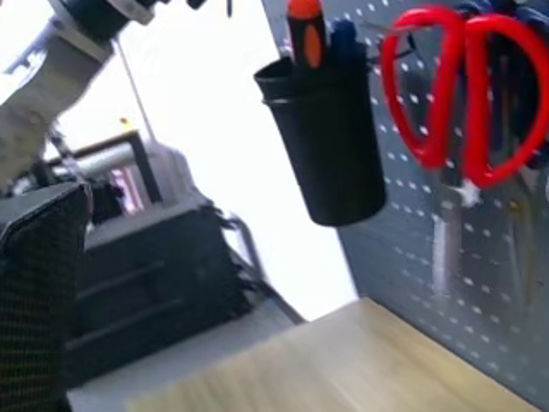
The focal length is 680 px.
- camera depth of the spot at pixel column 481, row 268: 49cm
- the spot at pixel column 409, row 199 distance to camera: 56cm
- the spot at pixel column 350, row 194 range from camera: 47cm
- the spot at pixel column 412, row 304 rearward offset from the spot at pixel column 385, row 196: 17cm
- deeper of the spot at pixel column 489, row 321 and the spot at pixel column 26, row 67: The spot at pixel column 489, row 321
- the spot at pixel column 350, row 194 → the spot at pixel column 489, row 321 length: 15cm
